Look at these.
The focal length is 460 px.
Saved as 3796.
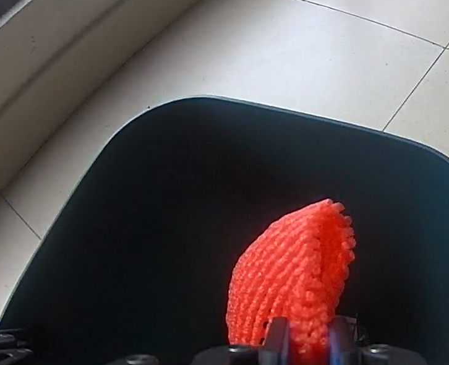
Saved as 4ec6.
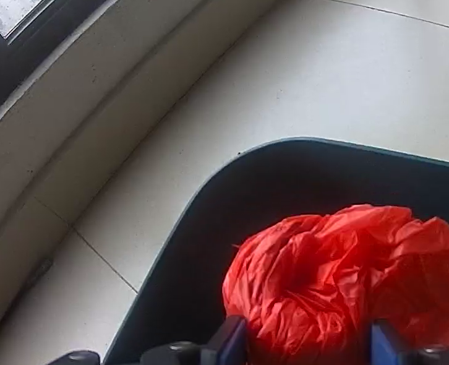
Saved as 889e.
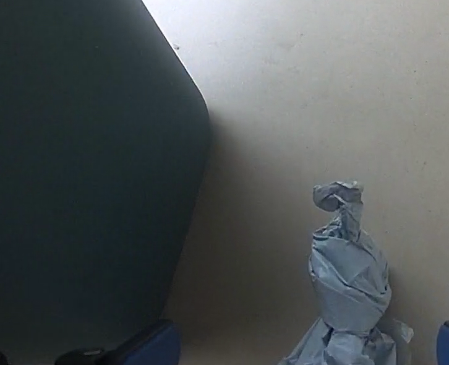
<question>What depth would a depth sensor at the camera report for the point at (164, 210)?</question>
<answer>24.8 cm.</answer>
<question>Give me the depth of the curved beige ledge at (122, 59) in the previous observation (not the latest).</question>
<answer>66.0 cm.</answer>
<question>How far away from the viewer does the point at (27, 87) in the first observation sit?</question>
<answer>66.2 cm.</answer>
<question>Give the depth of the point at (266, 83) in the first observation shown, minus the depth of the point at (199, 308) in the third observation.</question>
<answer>40.1 cm.</answer>
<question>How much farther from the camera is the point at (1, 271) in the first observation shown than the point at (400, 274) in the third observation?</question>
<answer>37.2 cm.</answer>
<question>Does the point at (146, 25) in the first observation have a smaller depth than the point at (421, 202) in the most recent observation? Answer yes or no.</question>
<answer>No.</answer>
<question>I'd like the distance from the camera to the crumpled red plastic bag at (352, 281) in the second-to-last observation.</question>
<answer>13.5 cm.</answer>
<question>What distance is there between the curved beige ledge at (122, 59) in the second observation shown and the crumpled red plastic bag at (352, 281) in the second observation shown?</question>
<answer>59.9 cm.</answer>
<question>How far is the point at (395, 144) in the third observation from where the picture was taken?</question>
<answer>25.0 cm.</answer>
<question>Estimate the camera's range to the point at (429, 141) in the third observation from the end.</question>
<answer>53.0 cm.</answer>
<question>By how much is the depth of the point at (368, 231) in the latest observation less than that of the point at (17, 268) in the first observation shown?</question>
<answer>35.3 cm.</answer>
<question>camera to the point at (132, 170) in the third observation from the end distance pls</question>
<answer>29.2 cm.</answer>
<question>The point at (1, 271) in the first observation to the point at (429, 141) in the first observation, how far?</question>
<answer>60.5 cm.</answer>
